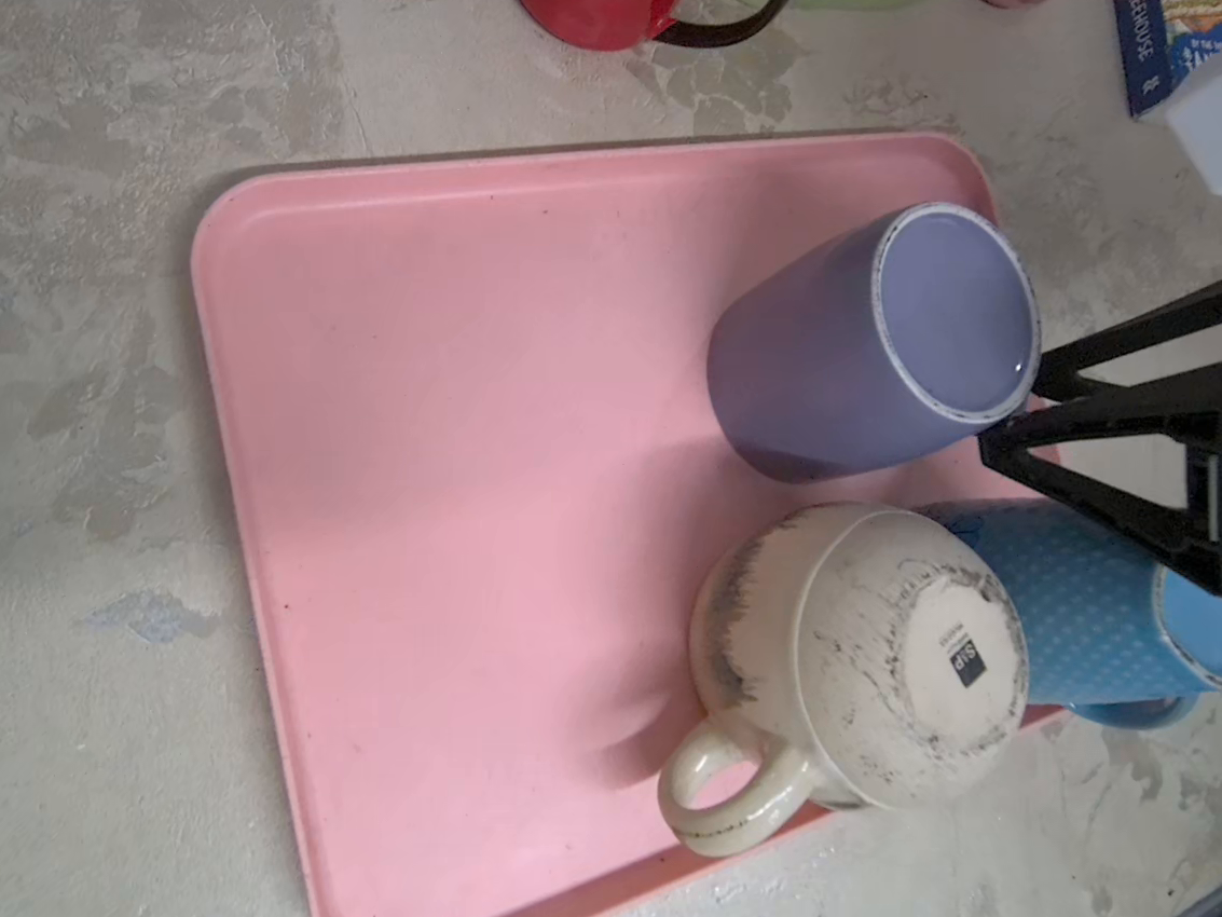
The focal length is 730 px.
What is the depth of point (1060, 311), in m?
0.39
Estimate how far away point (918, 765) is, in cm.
21.8
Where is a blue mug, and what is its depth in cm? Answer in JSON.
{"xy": [1137, 639], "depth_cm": 23.4}
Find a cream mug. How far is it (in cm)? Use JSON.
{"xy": [856, 643], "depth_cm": 22.0}
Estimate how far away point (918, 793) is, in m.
0.22
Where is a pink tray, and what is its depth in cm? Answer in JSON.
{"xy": [497, 491], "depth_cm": 28.1}
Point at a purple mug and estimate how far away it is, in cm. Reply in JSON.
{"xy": [878, 352], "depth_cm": 23.8}
